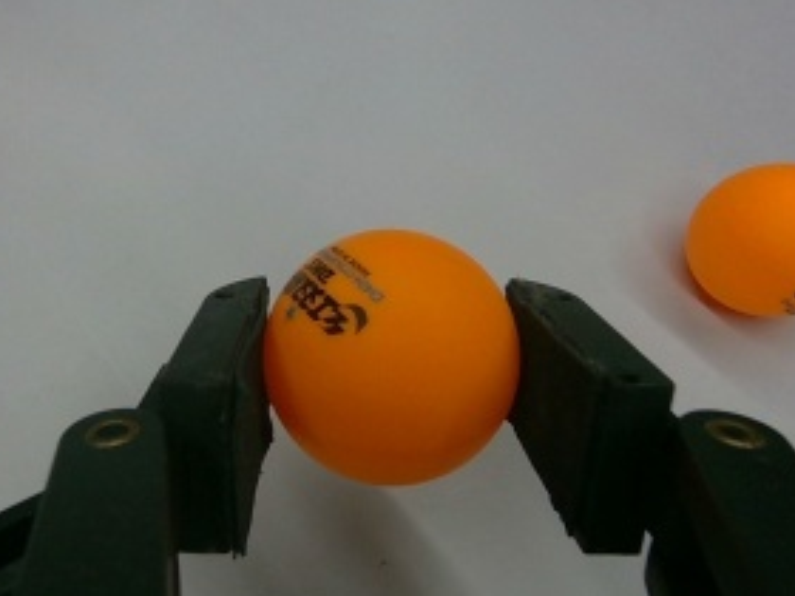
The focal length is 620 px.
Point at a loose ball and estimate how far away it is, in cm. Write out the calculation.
Location: (779, 239)
Endpoints: (777, 163), (777, 316)
Apparent size = 316 - 163 = 153 px
True size: about 3.9 cm
Distance = focal length * true size / apparent size = 620 * 3.9 / 153 = 15.8 cm
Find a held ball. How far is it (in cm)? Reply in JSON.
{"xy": [390, 359], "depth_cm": 6.7}
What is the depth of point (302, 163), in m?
0.184
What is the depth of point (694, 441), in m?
0.062
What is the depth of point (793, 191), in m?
0.147
